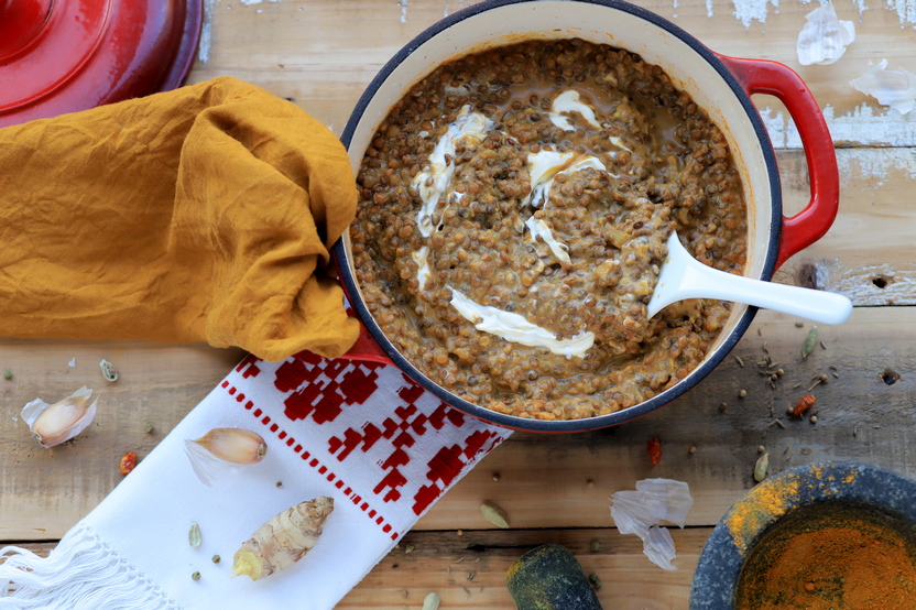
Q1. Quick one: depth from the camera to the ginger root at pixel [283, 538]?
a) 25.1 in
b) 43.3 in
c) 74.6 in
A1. a

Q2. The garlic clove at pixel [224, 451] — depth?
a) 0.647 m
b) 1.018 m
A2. a

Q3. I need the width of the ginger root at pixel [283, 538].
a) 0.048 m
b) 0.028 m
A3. b

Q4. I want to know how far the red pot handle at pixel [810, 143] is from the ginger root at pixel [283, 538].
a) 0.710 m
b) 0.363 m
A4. b

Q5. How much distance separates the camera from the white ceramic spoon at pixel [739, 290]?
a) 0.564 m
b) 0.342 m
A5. a

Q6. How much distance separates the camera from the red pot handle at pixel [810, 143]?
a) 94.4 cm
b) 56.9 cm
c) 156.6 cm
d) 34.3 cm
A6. b

